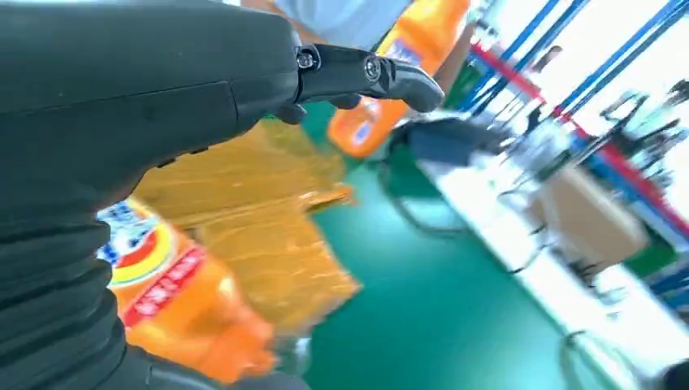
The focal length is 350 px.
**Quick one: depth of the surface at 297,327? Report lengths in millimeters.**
303 mm

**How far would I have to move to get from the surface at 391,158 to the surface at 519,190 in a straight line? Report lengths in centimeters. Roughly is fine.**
38 cm

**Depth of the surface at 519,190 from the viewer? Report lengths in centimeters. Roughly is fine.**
84 cm

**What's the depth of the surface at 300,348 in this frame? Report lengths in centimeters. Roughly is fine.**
29 cm

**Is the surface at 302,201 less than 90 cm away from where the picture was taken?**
Yes

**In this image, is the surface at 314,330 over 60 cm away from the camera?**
No

